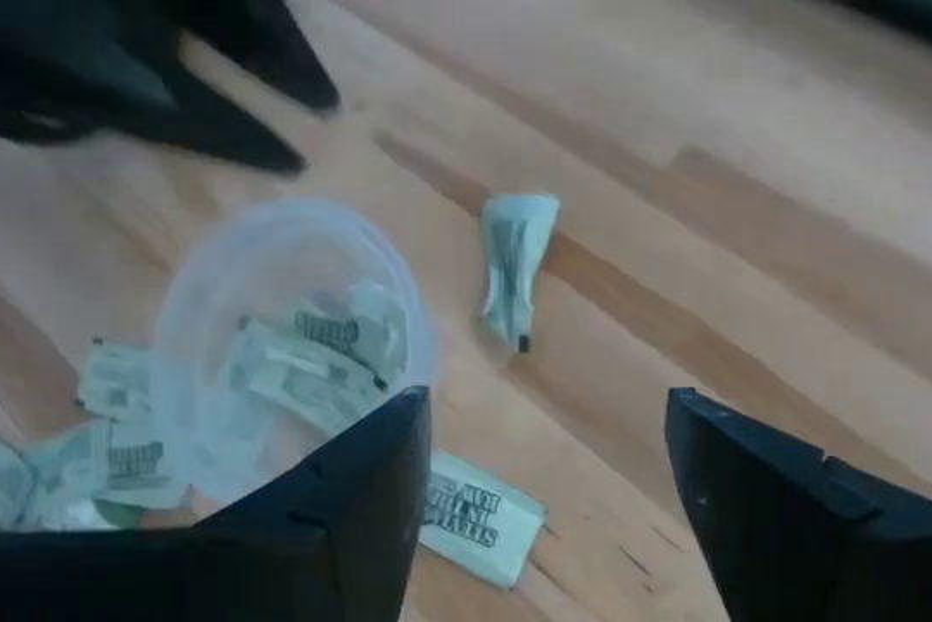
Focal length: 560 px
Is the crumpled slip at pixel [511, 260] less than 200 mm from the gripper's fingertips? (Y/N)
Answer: Y
